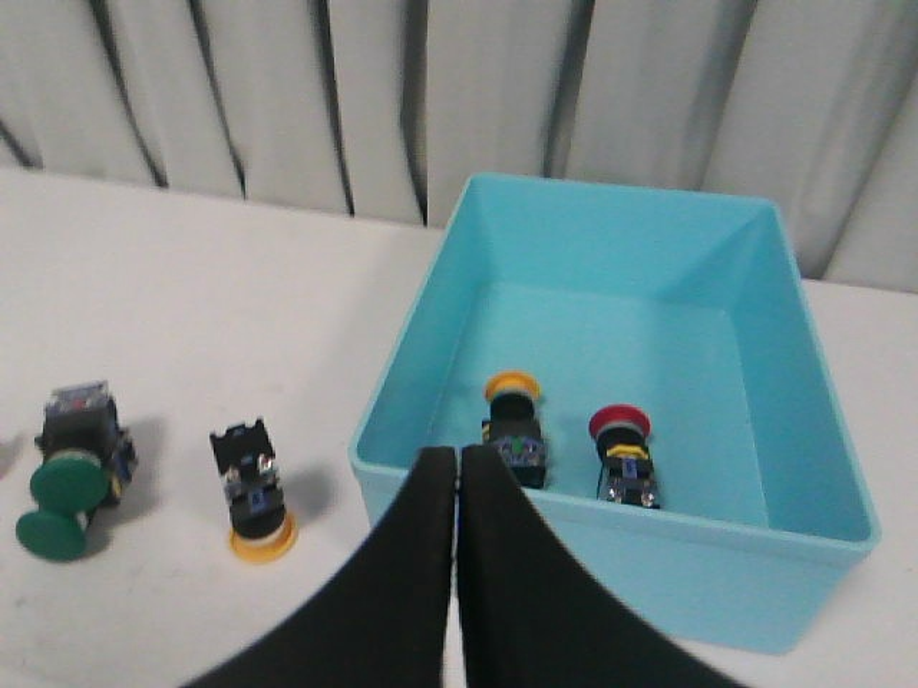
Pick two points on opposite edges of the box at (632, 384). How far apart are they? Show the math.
Physical size ≈ 25.4 cm
Edge pixels: (417, 301), (858, 471)
Size in pixels = √((858 - 417)² + (471 - 301)²) = 473 px
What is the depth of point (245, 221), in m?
0.699
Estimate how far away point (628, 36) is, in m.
0.520
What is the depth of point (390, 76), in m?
0.591
